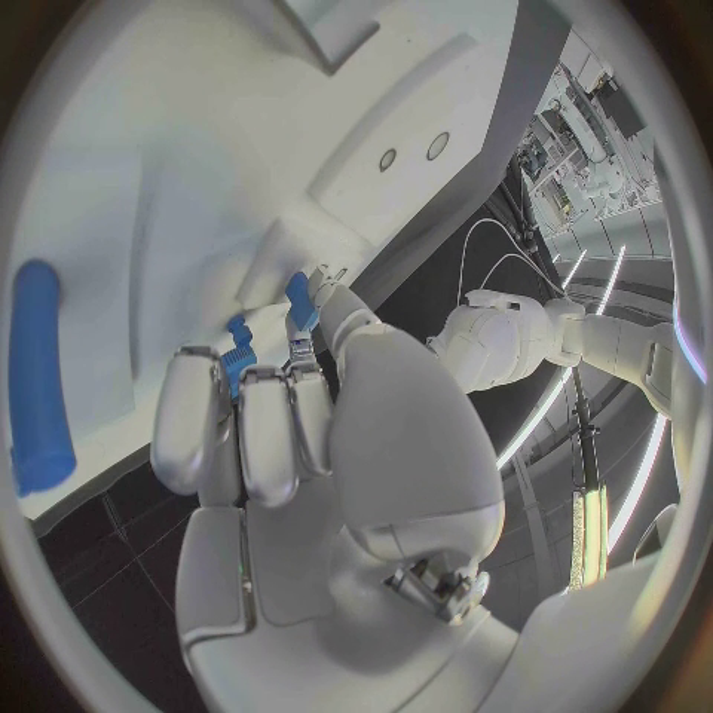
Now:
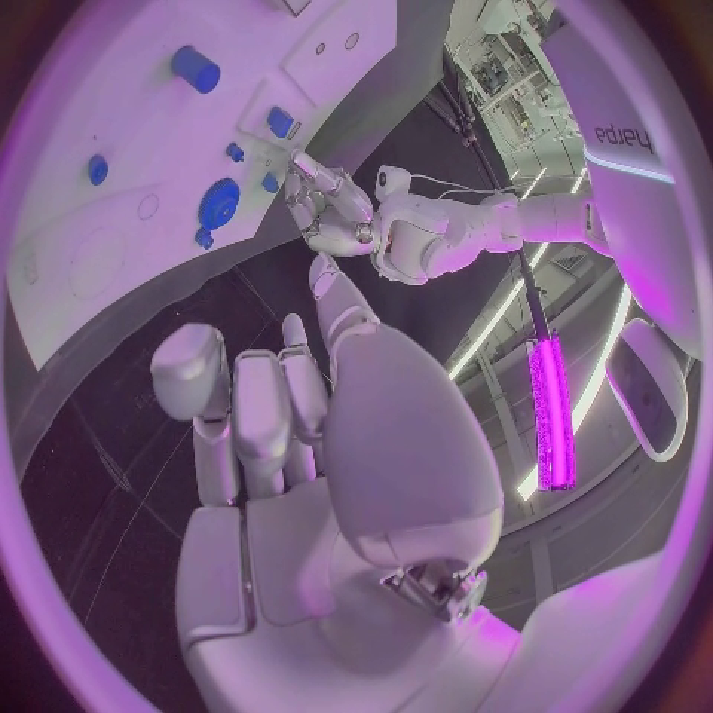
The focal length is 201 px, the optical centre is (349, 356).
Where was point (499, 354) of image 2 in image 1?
[536, 455]
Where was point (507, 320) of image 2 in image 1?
[547, 419]
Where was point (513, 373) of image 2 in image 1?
[549, 478]
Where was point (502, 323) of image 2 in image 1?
[543, 423]
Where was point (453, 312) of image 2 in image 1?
[495, 426]
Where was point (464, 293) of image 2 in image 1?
[507, 405]
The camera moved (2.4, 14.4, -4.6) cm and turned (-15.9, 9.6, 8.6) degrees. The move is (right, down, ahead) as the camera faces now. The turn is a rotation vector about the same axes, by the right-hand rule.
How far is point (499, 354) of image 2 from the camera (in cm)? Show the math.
In image 1: (536, 455)
Lens distortion: too large to triangulate
Estimated depth ≈ 257.0 cm
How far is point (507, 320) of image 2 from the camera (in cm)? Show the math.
In image 1: (547, 419)
Lens distortion: too large to triangulate
Estimated depth ≈ 250.0 cm
